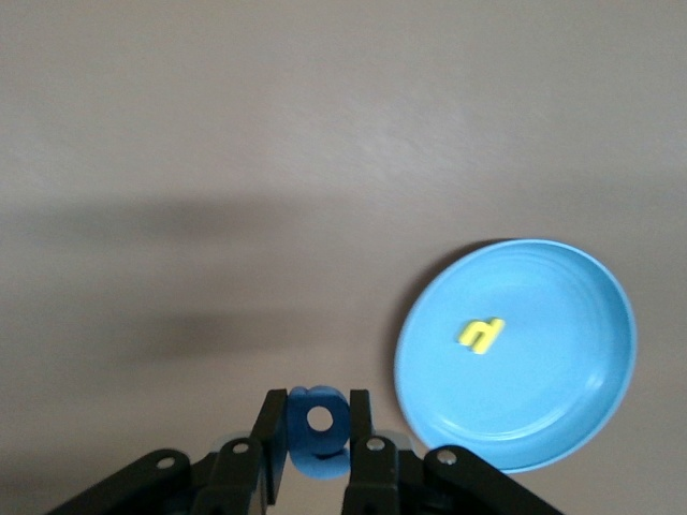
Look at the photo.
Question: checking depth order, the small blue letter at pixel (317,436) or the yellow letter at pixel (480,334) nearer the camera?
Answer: small blue letter

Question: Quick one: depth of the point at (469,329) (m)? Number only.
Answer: 0.33

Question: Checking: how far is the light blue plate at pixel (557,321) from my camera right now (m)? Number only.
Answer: 0.34

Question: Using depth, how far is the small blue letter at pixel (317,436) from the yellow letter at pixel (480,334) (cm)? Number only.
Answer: 22

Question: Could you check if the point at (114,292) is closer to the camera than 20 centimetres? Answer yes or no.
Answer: no

